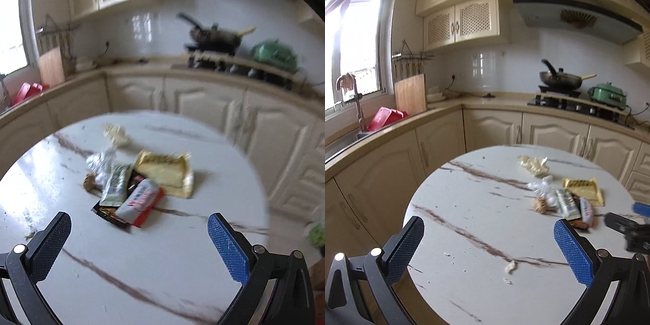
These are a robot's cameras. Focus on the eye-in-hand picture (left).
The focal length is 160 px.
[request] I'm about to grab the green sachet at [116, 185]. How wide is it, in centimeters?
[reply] 3.5
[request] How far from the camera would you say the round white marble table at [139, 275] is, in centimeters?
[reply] 15.8
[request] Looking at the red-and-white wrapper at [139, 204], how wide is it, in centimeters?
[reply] 3.5
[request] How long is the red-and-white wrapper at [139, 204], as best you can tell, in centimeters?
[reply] 7.2
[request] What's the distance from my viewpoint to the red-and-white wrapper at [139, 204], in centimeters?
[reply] 21.8
